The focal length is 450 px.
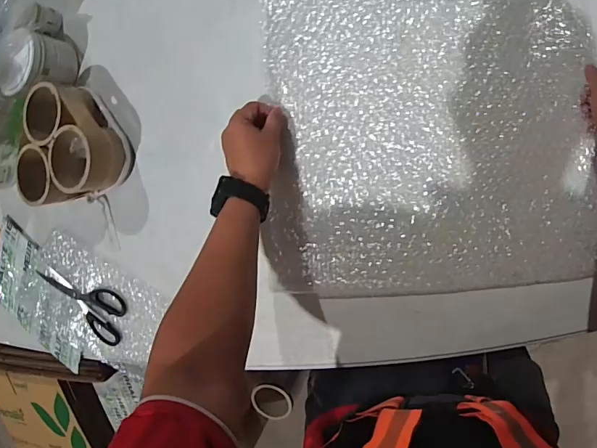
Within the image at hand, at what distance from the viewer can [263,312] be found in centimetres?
63.0

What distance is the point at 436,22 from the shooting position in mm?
495

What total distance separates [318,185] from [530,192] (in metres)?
0.269

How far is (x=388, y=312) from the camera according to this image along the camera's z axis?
22.43 inches

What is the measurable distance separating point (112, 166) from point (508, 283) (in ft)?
1.846

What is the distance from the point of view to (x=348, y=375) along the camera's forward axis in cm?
60.3

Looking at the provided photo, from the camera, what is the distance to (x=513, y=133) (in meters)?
0.495

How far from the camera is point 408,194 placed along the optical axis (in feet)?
1.742

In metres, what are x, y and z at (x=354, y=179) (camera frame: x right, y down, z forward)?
(0.069, -0.055, 0.549)

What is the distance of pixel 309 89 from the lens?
0.547 metres

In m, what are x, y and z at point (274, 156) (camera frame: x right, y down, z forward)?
(-0.029, -0.078, 0.523)

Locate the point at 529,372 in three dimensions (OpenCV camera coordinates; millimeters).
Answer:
(357, 255, 629)

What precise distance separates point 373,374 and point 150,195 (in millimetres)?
409

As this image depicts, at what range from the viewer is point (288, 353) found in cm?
62.8

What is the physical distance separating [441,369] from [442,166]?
29.0 centimetres

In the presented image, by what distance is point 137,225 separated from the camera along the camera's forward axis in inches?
26.09
